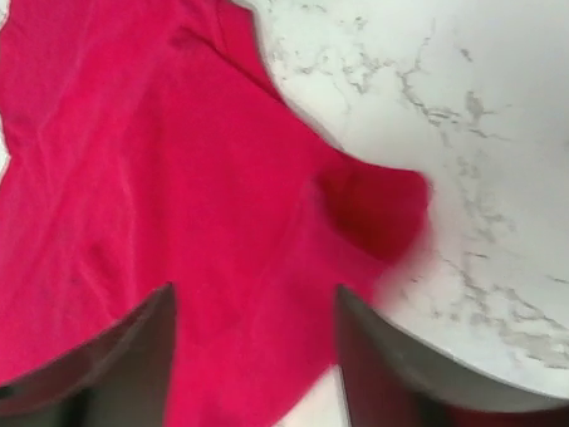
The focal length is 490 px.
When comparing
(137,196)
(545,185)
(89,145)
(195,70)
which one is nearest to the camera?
(545,185)

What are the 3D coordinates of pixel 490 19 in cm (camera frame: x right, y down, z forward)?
(8.0, -7.6, 19.7)

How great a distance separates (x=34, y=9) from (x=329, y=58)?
0.319 m

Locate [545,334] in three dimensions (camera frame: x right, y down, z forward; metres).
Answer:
(0.095, 0.044, 0.181)

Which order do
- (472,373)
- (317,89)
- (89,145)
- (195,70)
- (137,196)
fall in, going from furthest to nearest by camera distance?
1. (89,145)
2. (137,196)
3. (195,70)
4. (317,89)
5. (472,373)

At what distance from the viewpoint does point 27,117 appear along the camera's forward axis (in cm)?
42.0

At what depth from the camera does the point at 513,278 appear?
188mm

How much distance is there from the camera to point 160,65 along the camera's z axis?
0.307 meters

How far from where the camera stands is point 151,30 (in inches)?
12.39

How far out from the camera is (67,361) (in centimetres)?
8.9

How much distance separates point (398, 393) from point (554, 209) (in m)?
0.130

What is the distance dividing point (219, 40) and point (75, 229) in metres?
0.188

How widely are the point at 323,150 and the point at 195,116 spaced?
0.089 m

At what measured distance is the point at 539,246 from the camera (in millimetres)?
184

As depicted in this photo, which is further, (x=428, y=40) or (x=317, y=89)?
(x=317, y=89)

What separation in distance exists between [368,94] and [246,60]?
7.8 centimetres

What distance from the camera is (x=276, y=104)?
257 millimetres

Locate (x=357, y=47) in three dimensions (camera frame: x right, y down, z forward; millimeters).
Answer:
(34, -77, 232)

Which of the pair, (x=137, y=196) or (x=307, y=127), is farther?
(x=137, y=196)

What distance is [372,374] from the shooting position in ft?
0.331

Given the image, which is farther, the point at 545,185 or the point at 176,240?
the point at 176,240

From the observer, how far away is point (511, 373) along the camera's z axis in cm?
18.8

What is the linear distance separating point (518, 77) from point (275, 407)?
18.7 centimetres
